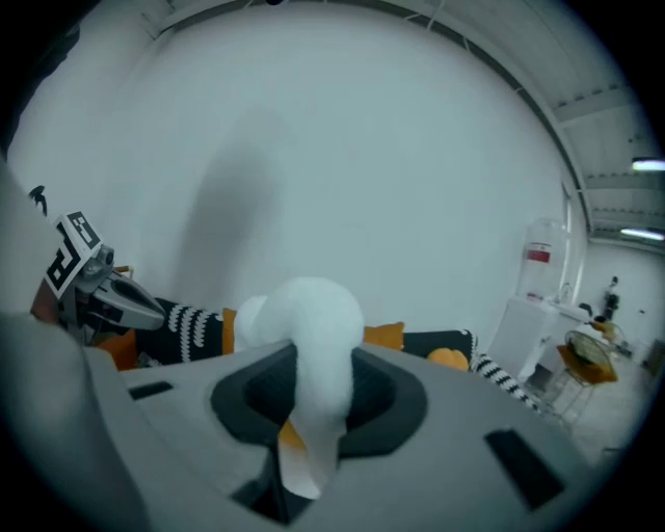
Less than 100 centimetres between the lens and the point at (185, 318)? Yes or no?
Yes.
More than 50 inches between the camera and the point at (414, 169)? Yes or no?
No.
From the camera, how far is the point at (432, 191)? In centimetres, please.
~49.2 centimetres.
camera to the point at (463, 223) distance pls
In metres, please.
~0.517 metres.
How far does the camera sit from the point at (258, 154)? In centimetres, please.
~44.9 centimetres.
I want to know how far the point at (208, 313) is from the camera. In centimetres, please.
~49.1 centimetres.
